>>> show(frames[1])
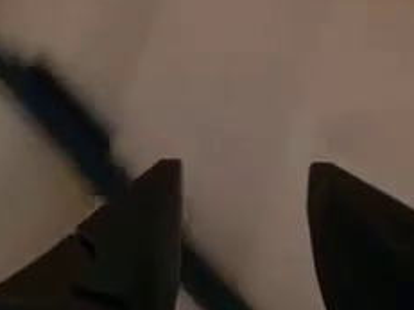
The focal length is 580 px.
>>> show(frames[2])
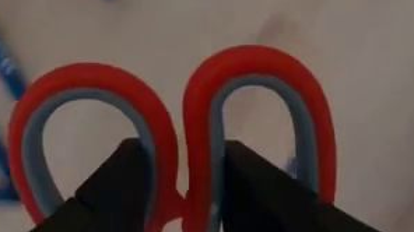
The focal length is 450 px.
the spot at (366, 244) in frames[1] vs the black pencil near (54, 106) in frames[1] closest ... the spot at (366, 244) in frames[1]
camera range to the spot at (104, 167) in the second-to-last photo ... 15.6 centimetres
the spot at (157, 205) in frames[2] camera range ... 9.7 centimetres
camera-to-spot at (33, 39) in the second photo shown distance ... 18.9 centimetres
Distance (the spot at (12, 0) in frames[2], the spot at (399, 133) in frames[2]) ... 20.4 centimetres
